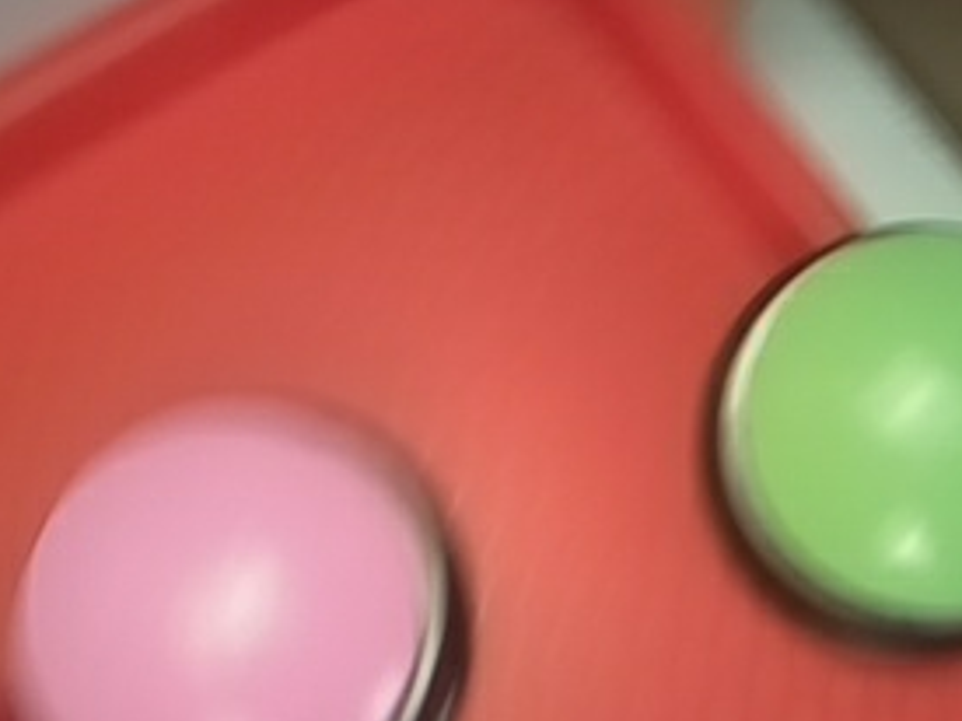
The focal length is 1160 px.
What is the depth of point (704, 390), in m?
0.258
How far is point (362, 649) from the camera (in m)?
0.206
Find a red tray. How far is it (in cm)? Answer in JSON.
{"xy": [418, 166], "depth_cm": 26.6}
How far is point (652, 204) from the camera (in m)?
0.268
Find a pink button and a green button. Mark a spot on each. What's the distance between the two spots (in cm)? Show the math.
Pink button: at (229, 600), depth: about 20.2 cm
Green button: at (928, 435), depth: about 21.0 cm
Offset in the image plane: about 12.9 cm
Depth offset = 21.0 - 20.2 = 0.8 cm
Straight-line distance = sqrt(offset in the image plane^2 + depth offset^2) = sqrt(12.9^2 + 0.8^2) = 12.9 cm
